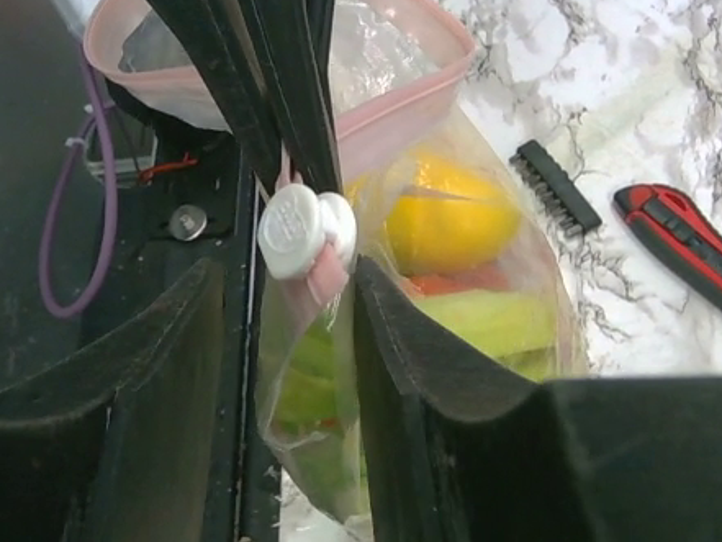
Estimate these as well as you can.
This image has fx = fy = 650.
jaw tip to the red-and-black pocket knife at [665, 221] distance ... 13.5 inches
